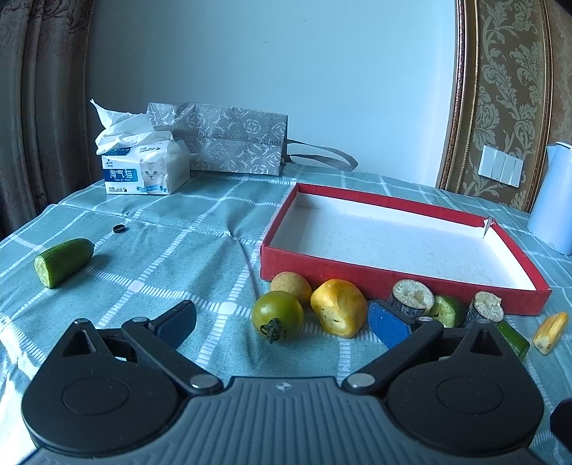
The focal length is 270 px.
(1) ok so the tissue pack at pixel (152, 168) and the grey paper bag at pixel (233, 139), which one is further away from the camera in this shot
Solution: the grey paper bag
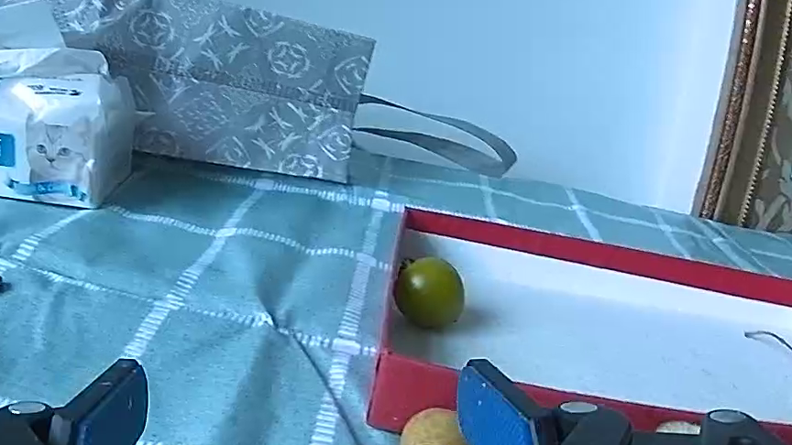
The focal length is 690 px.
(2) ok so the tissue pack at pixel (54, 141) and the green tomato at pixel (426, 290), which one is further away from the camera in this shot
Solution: the tissue pack
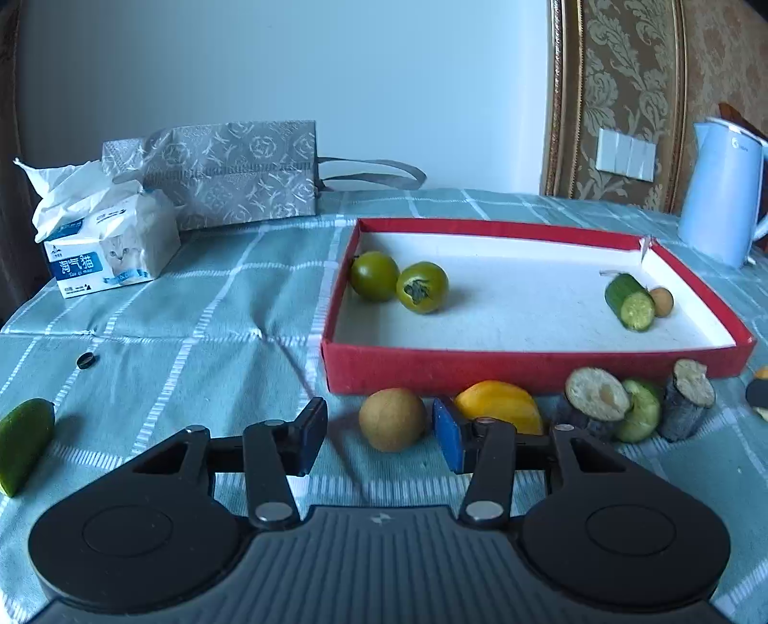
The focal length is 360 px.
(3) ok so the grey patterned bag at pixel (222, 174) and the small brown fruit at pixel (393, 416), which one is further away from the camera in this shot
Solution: the grey patterned bag
